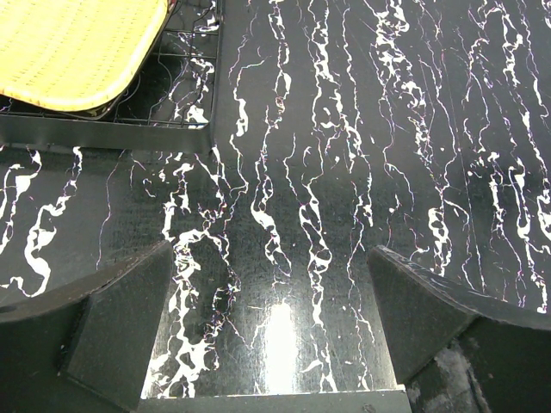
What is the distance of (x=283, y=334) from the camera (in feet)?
1.106

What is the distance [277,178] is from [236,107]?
0.102 metres

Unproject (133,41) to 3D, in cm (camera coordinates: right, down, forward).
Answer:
(-14.9, -17.5, 34.6)

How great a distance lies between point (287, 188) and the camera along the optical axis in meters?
0.387

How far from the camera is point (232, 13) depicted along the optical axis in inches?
17.70

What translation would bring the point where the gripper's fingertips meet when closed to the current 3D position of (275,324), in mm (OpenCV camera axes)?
(0, 97, 189)

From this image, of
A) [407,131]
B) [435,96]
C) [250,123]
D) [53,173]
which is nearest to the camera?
[53,173]

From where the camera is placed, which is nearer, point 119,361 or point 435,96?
point 119,361

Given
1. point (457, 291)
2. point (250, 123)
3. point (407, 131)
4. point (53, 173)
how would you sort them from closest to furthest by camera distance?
point (457, 291)
point (53, 173)
point (250, 123)
point (407, 131)

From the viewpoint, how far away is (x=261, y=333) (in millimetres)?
333

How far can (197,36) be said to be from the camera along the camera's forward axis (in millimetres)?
426

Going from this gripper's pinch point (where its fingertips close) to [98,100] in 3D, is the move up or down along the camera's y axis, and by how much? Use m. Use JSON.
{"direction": "up", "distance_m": 0.124}

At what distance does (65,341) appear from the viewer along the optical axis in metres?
0.070

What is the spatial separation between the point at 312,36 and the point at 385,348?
41.0 cm

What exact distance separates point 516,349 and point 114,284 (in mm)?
95

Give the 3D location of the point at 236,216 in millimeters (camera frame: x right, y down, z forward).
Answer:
(-44, 7, 365)

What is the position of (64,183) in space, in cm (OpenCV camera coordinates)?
(-21.7, -2.6, 33.9)

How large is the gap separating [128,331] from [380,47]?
1.669ft

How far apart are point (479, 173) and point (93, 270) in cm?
48.1

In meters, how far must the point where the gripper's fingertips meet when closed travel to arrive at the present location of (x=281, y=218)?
0.225

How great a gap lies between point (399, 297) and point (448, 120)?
0.431 meters

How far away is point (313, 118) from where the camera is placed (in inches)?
16.67

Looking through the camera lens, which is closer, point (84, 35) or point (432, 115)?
point (84, 35)

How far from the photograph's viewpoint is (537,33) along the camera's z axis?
567mm

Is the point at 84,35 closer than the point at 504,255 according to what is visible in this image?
Yes

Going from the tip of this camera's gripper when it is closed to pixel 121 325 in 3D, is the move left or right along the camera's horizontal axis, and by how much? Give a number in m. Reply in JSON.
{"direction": "left", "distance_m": 0.043}

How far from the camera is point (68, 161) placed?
0.346 meters
